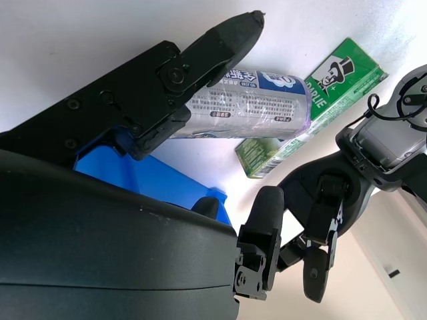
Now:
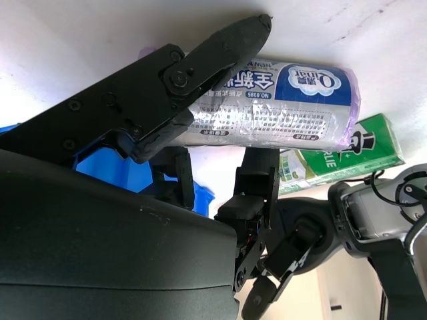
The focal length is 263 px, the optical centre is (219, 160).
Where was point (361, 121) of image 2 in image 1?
[333, 52]
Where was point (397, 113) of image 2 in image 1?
[362, 32]
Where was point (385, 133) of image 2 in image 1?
[359, 52]
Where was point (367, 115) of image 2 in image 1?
[336, 45]
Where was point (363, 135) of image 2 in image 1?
[340, 63]
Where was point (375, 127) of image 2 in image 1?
[348, 51]
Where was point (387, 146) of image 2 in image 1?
[367, 62]
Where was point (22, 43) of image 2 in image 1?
out of view
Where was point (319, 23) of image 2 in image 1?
out of view
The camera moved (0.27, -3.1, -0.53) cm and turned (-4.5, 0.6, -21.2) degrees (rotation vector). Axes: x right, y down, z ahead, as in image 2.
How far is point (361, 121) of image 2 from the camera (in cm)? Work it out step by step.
Same point in image 1: (333, 52)
Lens distortion: small
With the camera's turn undone = (333, 52) rotated by (4.5, -0.6, 21.2) degrees = (369, 78)
Shift in y = 78 - 121 = -43 px
Pixels from centre = 78 - 160 = -82 px
Depth = (focal length × move down - pixels from centre × move ahead) / shift = (263 × (-3.1) - (-82) × (-0.53)) / (-43) = (-815.3 - 43.46) / (-43) = -858.76 / (-43) = 20.0 cm
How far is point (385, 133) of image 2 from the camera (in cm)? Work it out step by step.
Same point in image 1: (359, 52)
Lens distortion: small
With the camera's turn undone = (359, 52) rotated by (4.5, -0.6, 21.2) degrees = (393, 88)
Shift in y = 88 - 133 = -45 px
Pixels from centre = 88 - 160 = -72 px
Depth = (focal length × move down - pixels from centre × move ahead) / shift = (263 × (-3.1) - (-72) × (-0.53)) / (-45) = (-815.3 - 38.16) / (-45) = -853.46 / (-45) = 19.0 cm
